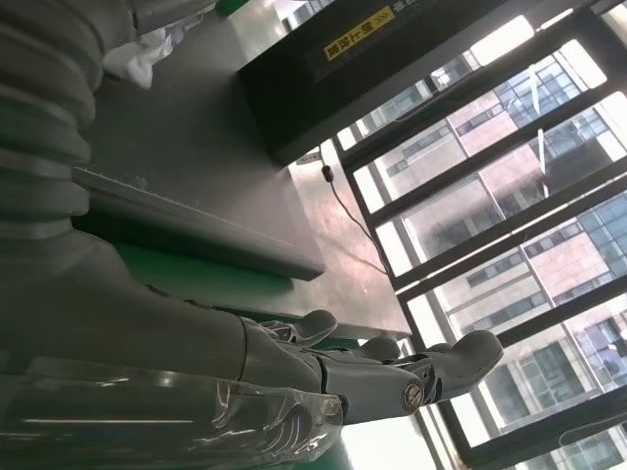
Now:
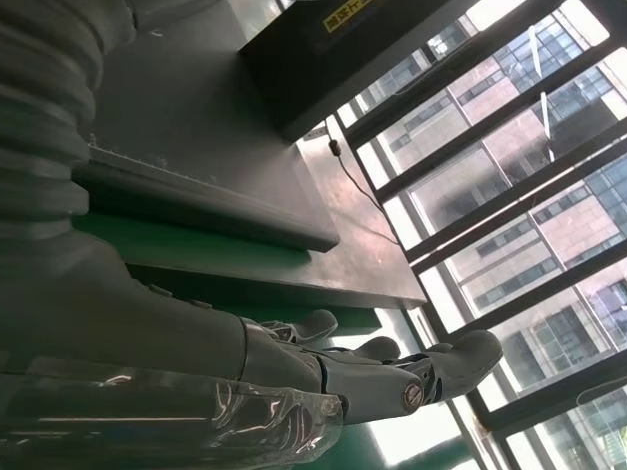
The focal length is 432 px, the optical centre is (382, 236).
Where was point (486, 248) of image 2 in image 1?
[476, 278]
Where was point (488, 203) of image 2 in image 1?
[481, 234]
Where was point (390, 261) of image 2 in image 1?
[376, 291]
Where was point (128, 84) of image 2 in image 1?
[114, 99]
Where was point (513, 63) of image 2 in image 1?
[512, 99]
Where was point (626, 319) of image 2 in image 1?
[612, 359]
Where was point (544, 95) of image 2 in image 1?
[541, 132]
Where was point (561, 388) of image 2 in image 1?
[545, 426]
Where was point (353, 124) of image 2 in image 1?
[351, 147]
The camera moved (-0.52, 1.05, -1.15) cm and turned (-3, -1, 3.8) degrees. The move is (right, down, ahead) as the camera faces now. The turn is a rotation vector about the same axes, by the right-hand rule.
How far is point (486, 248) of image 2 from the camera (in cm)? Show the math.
In image 1: (476, 278)
Lens distortion: small
Corrected for the turn = (476, 278) rotated by (3, 1, -3.8) degrees = (485, 249)
Shift in x = 485 − 486 = -1 px, too small to triangulate
Estimated depth ≈ 287.6 cm
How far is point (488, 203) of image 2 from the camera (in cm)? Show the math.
In image 1: (481, 234)
Lens distortion: small
Corrected for the turn = (481, 234) rotated by (3, 1, -3.8) degrees = (488, 204)
Shift in y = 204 − 203 = 1 px, too small to triangulate
Estimated depth ≈ 288.6 cm
